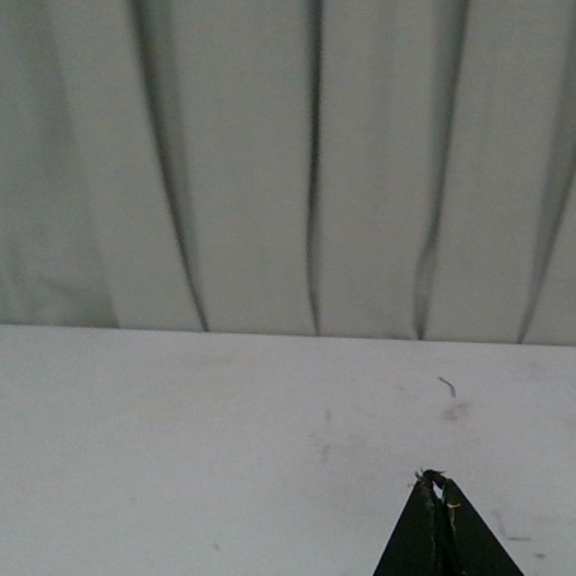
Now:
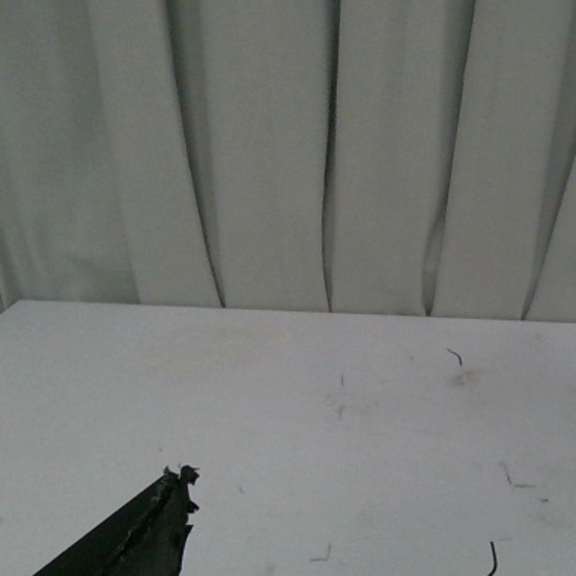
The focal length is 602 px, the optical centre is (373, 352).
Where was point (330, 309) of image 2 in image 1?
[317, 332]
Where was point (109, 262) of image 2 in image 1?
[84, 284]
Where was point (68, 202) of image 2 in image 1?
[38, 223]
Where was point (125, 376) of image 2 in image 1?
[99, 411]
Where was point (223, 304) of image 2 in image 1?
[205, 328]
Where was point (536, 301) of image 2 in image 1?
[533, 324]
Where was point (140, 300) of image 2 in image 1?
[118, 323]
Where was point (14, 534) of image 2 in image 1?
out of view
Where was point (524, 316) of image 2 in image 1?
[520, 340]
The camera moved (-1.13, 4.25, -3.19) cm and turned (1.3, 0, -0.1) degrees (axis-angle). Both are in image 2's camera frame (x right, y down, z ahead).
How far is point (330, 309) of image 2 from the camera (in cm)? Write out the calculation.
Same point in image 1: (317, 332)
Lens distortion: small
Corrected for the turn = (317, 332) rotated by (-1.3, 0, 0.1) degrees = (317, 346)
Parallax in y = 346 − 309 = 37 px
Pixels from centre = 346 − 352 = -6 px
Depth = (focal length × move down − pixels from centre × move ahead) / parallax = (602 × 4.25 − (-6) × (-3.19)) / 37 = (2558.5 − 19.14) / 37 = 2539.36 / 37 = 68.6 cm
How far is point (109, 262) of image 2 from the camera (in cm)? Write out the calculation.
Same point in image 1: (84, 284)
Lens distortion: small
Corrected for the turn = (84, 284) rotated by (-1.3, 0, 0.1) degrees = (85, 297)
Parallax in y = 297 − 262 = 35 px
Pixels from centre = 297 − 352 = -55 px
Depth = (focal length × move down − pixels from centre × move ahead) / parallax = (602 × 4.25 − (-55) × (-3.19)) / 35 = (2558.5 − 175.45) / 35 = 2383.05 / 35 = 68.1 cm
